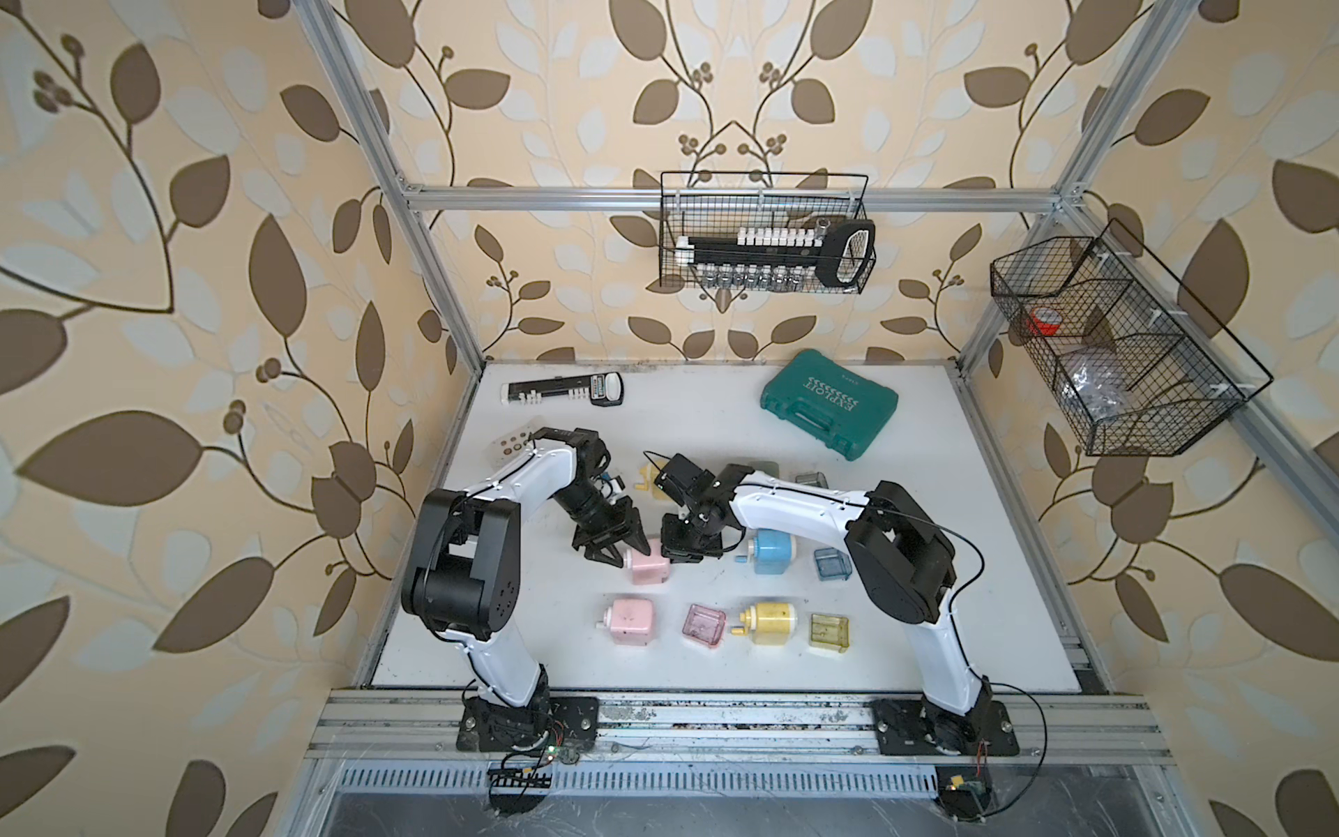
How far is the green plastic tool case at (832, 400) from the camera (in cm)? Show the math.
Endpoints: (782, 370), (881, 430)
Actual span ≈ 25.0 cm
Span in the image = sqrt((881 - 782)^2 + (430 - 370)^2) = 116 px
Focal length ≈ 510 px
Depth = focal length * actual span / span in the image = 510 * 25.0 / 116 = 109.9 cm
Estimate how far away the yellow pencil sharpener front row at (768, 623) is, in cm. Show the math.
Endpoints: (738, 623), (797, 623)
Actual span ≈ 8.8 cm
Span in the image = 797 - 738 = 59 px
Depth = focal length * actual span / span in the image = 510 * 8.8 / 59 = 76.1 cm
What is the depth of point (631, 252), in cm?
102.8
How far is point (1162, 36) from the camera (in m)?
0.728
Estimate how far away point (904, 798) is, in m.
0.702
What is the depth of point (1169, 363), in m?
0.701
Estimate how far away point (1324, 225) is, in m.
0.553
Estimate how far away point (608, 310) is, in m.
1.151
